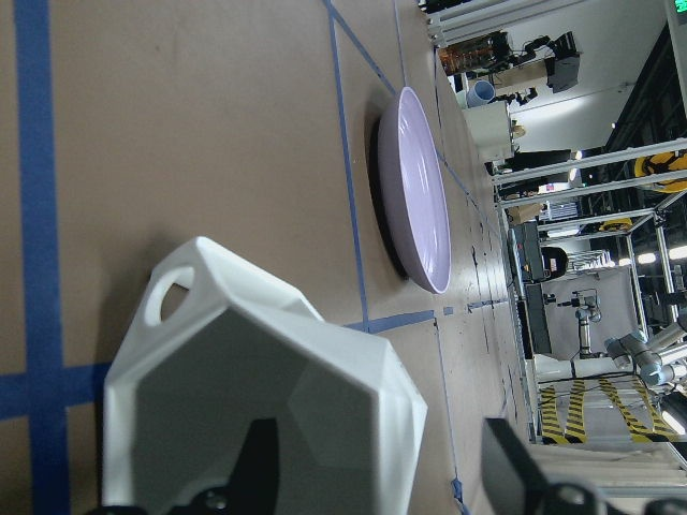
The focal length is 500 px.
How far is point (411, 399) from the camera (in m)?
0.14
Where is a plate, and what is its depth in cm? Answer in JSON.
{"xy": [430, 254], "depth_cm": 53.5}
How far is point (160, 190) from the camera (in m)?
0.17
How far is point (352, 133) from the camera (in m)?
0.38
